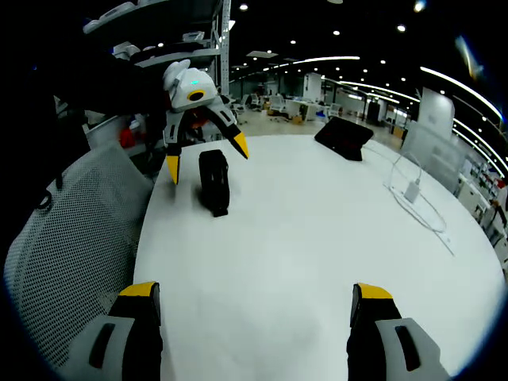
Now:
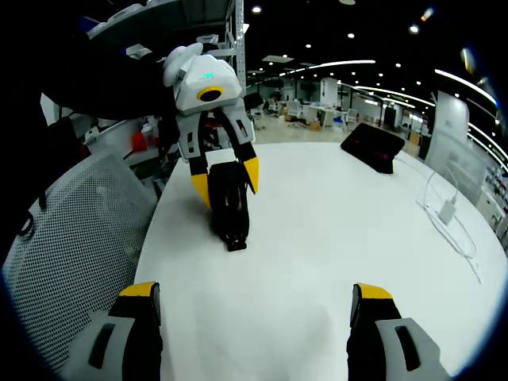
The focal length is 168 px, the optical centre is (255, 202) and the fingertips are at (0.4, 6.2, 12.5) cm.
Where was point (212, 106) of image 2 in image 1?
[197, 105]
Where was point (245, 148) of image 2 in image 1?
[231, 129]
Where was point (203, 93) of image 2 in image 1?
[191, 94]
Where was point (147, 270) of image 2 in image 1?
[144, 259]
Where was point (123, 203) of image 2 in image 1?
[123, 193]
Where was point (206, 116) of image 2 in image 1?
[192, 114]
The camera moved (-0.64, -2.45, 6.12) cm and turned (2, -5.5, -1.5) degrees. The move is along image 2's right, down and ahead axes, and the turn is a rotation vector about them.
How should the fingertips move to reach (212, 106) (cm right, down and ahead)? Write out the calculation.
Same point in image 1: (197, 105)
Lens distortion: too large to triangulate
Depth by eye ≈ 17.5 cm
Right of the camera ≈ -5.3 cm
Down from the camera ≈ -11.6 cm
From the fingertips = (right, down, depth) - fingertips = (-5.3, -11.6, 17.5) - (0.4, 6.2, 12.5) = (-5.7, -17.8, 5.0) cm
Between the fingers? no
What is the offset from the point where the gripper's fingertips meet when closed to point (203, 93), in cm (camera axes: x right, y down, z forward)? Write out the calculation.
Same point in image 1: (191, 94)
Lens distortion: too large to triangulate
Depth by eye ≈ 14.0 cm
Right of the camera ≈ -5.4 cm
Down from the camera ≈ -11.2 cm
From the fingertips = (right, down, depth) - fingertips = (-5.4, -11.2, 14.0) - (0.4, 6.2, 12.5) = (-5.8, -17.4, 1.5) cm
Between the fingers? no
